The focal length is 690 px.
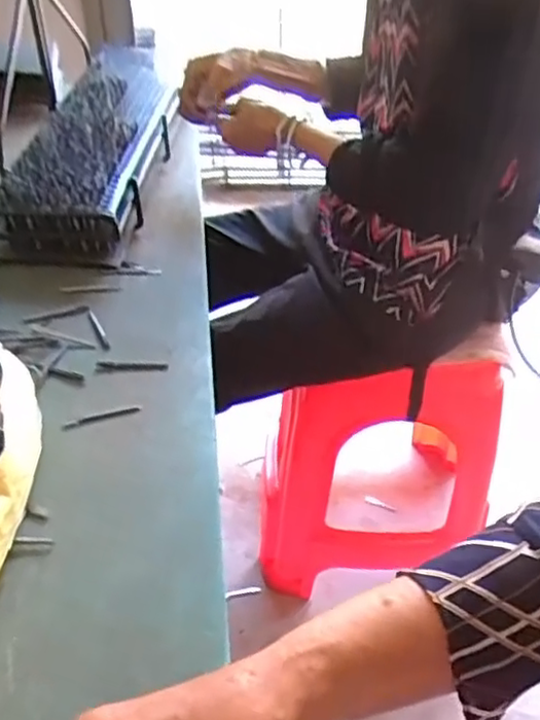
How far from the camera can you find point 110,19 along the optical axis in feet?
7.345

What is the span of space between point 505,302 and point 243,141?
15.85 inches

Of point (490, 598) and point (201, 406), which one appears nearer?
point (490, 598)

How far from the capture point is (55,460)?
1.916 ft

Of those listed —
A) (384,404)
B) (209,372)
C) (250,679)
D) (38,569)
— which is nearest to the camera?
(250,679)

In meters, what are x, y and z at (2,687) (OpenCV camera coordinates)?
(-0.166, 0.204, 0.421)

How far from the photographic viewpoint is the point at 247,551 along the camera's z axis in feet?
4.103

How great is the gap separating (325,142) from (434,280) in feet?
0.702

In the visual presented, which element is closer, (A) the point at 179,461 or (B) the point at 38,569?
(B) the point at 38,569

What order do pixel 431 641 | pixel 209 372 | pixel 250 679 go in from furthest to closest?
1. pixel 209 372
2. pixel 431 641
3. pixel 250 679

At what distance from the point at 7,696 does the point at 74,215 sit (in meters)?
0.557

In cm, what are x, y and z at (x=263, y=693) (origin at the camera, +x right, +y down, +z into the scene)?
(-0.3, 12.8, 25.1)

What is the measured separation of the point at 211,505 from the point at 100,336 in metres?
0.274

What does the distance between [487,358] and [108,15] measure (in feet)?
5.860

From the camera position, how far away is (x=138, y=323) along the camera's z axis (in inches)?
29.71

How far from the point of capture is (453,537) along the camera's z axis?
111.6cm

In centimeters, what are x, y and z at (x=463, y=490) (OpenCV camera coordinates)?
(32.2, 21.6, 110.2)

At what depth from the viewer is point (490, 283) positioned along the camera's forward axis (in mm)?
891

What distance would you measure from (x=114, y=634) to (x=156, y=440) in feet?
0.659

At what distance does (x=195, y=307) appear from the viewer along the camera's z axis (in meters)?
0.785

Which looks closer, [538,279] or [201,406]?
[201,406]

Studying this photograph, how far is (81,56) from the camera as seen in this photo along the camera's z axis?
1.277 meters

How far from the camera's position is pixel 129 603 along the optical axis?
1.531 feet
